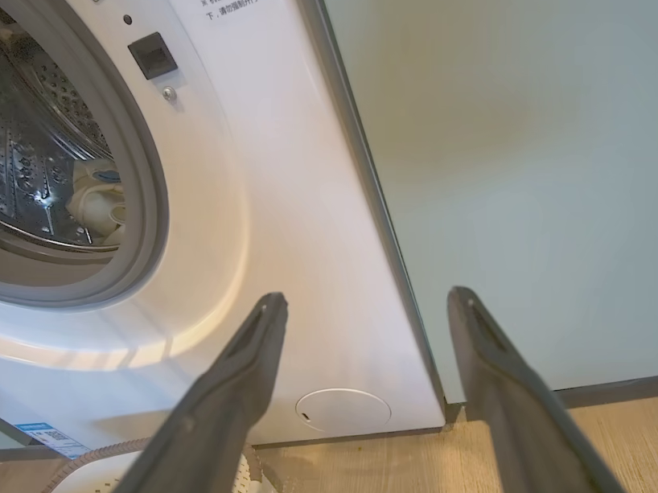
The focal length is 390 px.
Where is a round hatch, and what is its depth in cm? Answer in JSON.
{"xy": [343, 410], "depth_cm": 46.6}
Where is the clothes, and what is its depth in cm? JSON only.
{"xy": [96, 199], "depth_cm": 49.9}
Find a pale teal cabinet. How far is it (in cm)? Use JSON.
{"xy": [619, 164], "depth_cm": 25.7}
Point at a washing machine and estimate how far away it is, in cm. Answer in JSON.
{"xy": [273, 203], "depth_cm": 28.7}
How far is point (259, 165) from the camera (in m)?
0.268
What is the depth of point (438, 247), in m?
0.305
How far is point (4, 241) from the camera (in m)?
0.424
